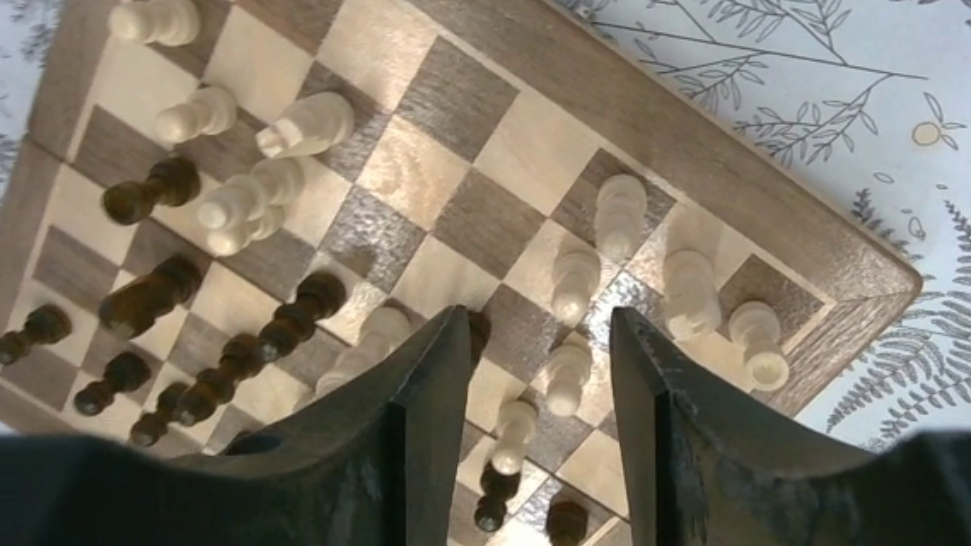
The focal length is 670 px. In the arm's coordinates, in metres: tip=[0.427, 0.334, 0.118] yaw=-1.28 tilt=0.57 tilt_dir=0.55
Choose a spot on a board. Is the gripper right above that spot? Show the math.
Board: pixel (454, 94)
Going straight down, the gripper lands at: (575, 221)
Offset right in the image ≈ -0.039 m
Offset up in the image ≈ 0.042 m
Image right, in the arm's axes = (cos(yaw), sin(yaw)) = (cos(-1.28), sin(-1.28)) = (0.287, -0.958)
Image up, in the arm's axes = (-sin(yaw), cos(yaw)) = (0.958, 0.287)
Move = offset right × image right + offset up × image up = -0.039 × (0.287, -0.958) + 0.042 × (0.958, 0.287) = (0.029, 0.049) m
Target = tip + move = (0.427, 0.334) + (0.029, 0.049) = (0.456, 0.383) m
Distance to move = √(0.029² + 0.049²) = 0.057 m
Lined up (within 0.02 m)? 0.057 ≥ 0.02, so no
